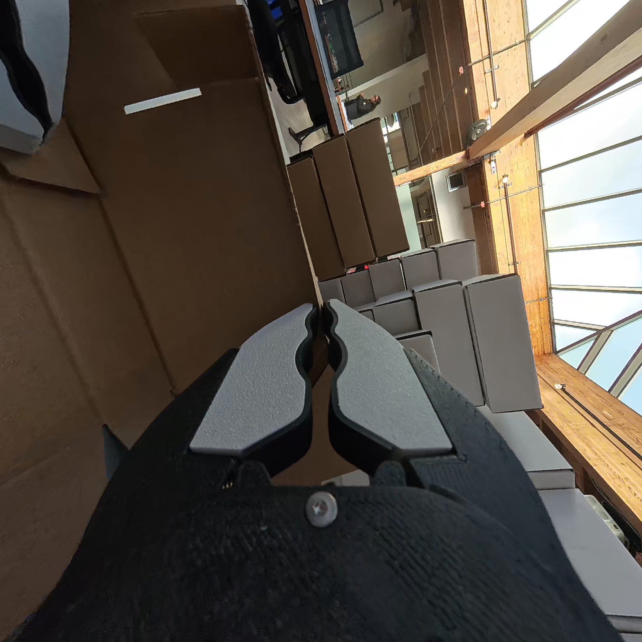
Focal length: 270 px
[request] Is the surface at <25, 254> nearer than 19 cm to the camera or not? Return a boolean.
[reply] true
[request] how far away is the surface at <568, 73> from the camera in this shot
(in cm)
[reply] about 260.5 cm
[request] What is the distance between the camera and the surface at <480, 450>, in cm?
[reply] about 6.3 cm
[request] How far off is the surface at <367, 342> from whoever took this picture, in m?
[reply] about 0.099 m
